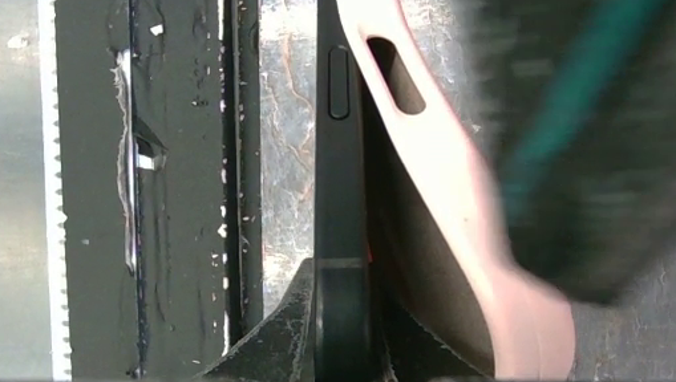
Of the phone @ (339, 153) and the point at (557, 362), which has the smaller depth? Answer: The point at (557, 362) is closer.
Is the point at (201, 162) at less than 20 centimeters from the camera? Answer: No
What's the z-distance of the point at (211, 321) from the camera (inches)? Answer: Estimated at 14 inches.
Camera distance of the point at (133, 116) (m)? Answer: Roughly 0.36 meters from the viewpoint.
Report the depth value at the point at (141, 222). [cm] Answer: Its depth is about 36 centimeters.
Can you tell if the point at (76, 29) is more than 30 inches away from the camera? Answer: No
